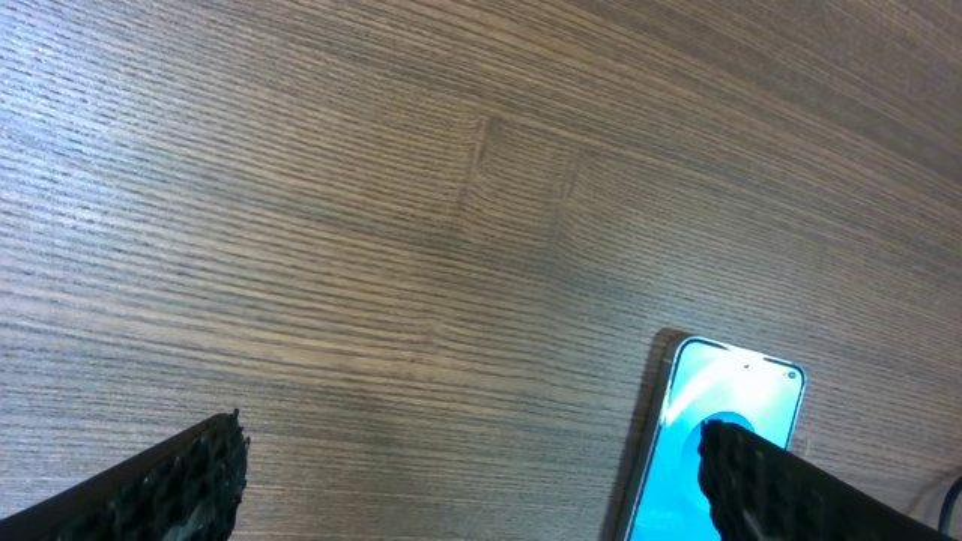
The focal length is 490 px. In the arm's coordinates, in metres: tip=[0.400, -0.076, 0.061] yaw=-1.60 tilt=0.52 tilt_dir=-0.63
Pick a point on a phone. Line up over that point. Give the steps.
Phone: at (729, 383)
Spot straight below the gripper: (412, 362)
Offset right in the picture ~ 0.129 m
Offset up in the picture ~ -0.014 m
Picture right, in the arm's axes = (cos(yaw), sin(yaw)) = (cos(-1.60), sin(-1.60)) = (-0.029, -1.000)
Picture up, in the arm's axes = (-sin(yaw), cos(yaw)) = (1.000, -0.029)
Move = offset right * picture right + offset up * picture up = 0.129 * (-0.029, -1.000) + (-0.014) * (1.000, -0.029) = (-0.018, -0.129) m
Target = tip + move = (0.400, -0.076) + (-0.018, -0.129) = (0.382, -0.205) m
Length of the move = sqrt((-0.018)**2 + (-0.129)**2) = 0.130 m
Already lined up (within 0.02 m)? 0.130 >= 0.02, so no
